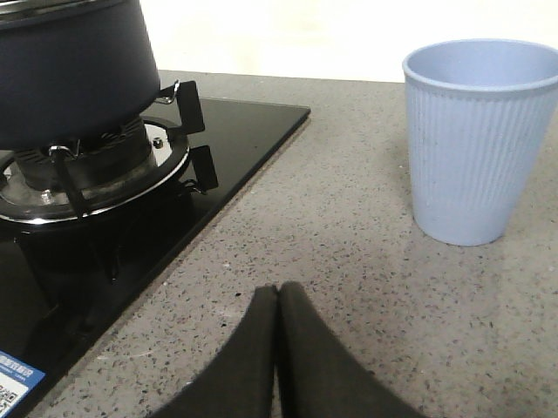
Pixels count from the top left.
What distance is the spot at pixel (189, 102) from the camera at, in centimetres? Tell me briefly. Looks like 39.5 centimeters.
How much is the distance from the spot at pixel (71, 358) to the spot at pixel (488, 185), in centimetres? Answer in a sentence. That's roughly 23.8 centimeters.
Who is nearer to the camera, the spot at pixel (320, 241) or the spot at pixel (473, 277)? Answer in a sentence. The spot at pixel (473, 277) is in front.
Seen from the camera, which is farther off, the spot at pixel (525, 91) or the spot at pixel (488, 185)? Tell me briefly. Looks like the spot at pixel (488, 185).
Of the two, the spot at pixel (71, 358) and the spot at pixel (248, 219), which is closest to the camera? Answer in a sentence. That would be the spot at pixel (71, 358).
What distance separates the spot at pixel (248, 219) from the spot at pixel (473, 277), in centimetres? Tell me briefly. 15.5 centimeters
